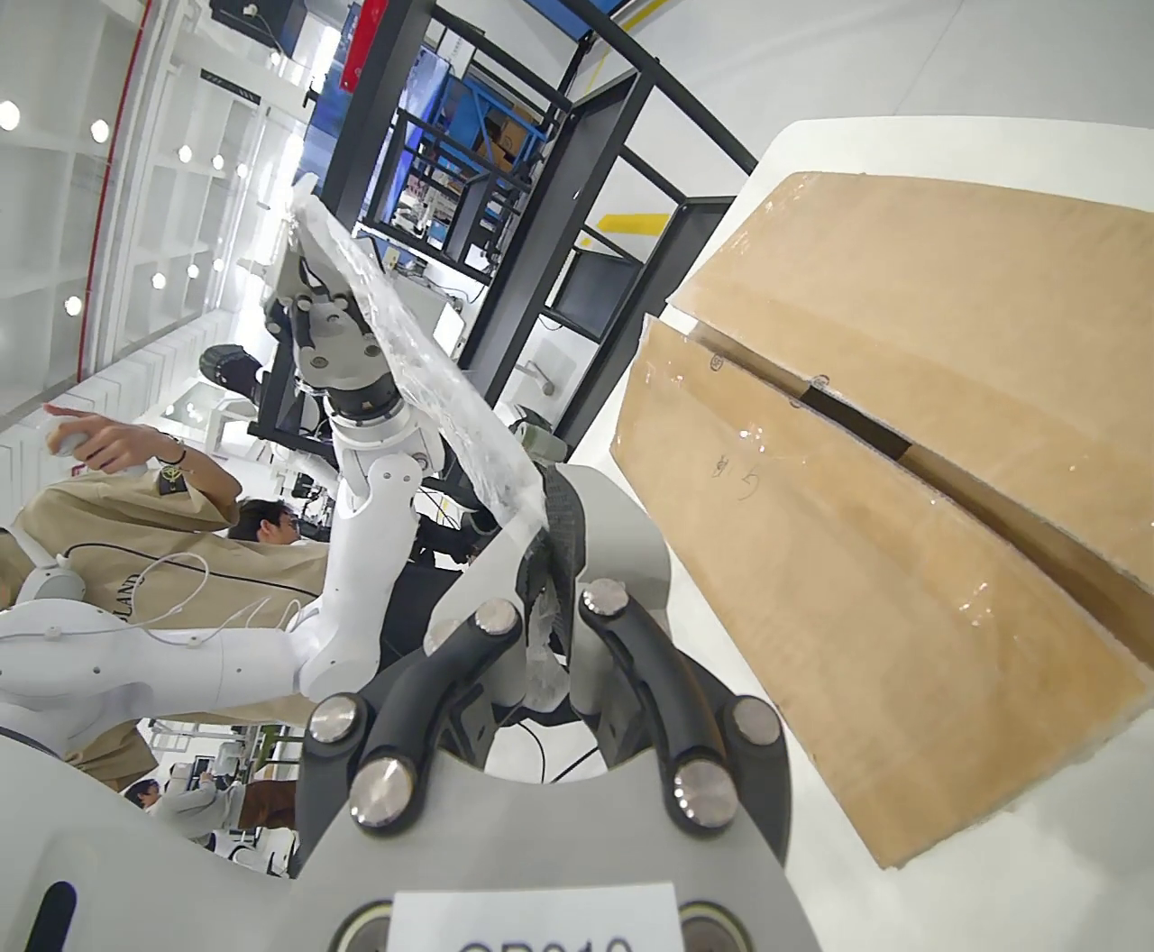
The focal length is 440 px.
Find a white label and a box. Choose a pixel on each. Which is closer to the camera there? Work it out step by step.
White label: at (615, 917), depth ≈ 5.8 cm
Box: at (931, 672), depth ≈ 15.3 cm
Comparison: 5.8 < 15.3
Closer to the camera: white label
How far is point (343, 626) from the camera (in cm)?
48.9
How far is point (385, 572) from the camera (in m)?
0.49
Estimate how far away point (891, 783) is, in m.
0.16
